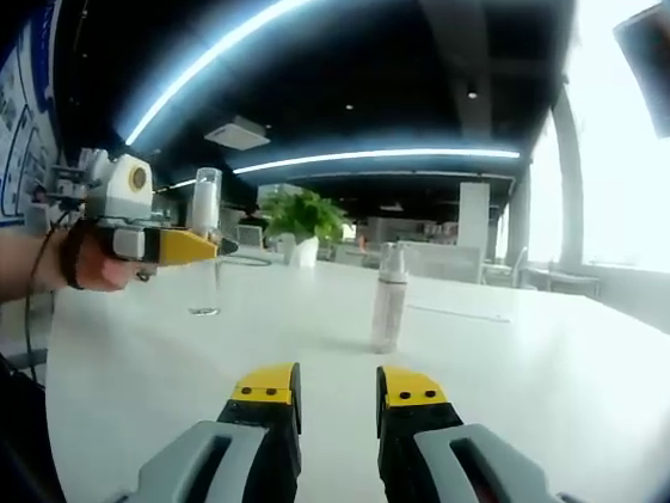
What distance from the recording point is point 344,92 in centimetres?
269.7

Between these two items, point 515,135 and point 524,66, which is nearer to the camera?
point 524,66

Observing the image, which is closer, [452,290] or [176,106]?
[452,290]

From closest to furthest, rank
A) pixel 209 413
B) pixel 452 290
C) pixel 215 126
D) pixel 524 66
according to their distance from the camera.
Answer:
pixel 209 413
pixel 452 290
pixel 524 66
pixel 215 126

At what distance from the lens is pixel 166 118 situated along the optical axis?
10.132 feet

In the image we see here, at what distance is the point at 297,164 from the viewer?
469.7 cm

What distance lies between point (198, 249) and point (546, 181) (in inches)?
142.70

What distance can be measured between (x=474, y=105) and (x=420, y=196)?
2765mm

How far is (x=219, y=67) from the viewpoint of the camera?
2.191 meters

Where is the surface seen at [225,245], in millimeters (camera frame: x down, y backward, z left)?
(-5, -209, 97)

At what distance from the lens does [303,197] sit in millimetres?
982

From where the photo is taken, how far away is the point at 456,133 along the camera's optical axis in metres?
3.098

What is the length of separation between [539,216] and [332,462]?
3.717 metres

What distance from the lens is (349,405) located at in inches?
6.80

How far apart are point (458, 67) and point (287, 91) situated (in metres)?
2.070

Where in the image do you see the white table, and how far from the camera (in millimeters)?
(527, 381), 182 millimeters

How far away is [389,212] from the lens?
524.5cm

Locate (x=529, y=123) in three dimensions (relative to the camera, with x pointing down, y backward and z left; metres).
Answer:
(-1.737, -2.351, -2.625)
